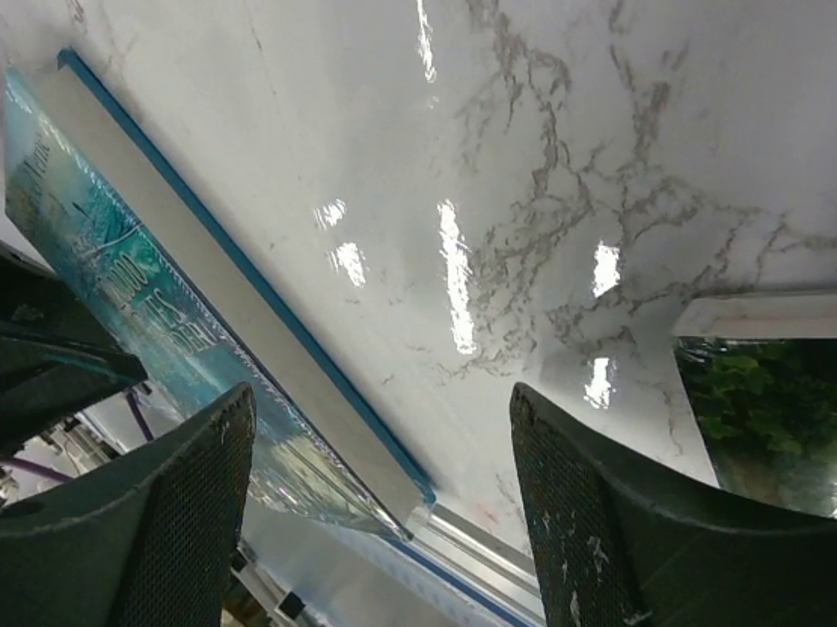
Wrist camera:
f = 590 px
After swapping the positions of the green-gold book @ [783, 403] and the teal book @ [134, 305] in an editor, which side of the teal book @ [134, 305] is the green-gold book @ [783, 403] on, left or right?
left

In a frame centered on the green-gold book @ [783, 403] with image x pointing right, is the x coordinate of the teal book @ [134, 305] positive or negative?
negative

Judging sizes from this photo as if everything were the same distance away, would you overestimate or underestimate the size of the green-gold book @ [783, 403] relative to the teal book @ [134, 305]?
overestimate

